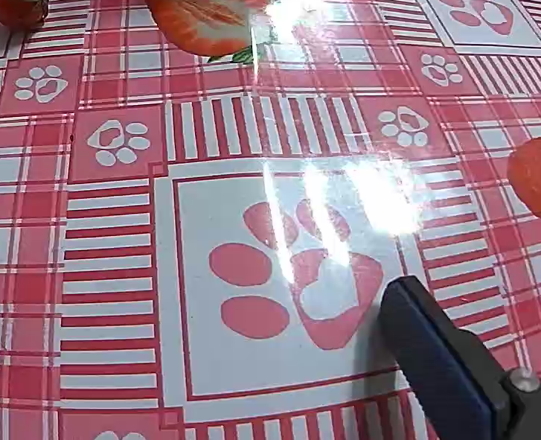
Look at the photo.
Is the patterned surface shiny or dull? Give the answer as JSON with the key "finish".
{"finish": "shiny"}

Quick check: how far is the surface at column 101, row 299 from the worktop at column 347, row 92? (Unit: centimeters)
10.6 cm

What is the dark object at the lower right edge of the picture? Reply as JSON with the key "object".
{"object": "gripper finger"}

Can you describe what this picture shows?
A shiny red and white checked and striped surface with paw prints and strawberries on it, with a dark gripper finger reaching in from the lower right.

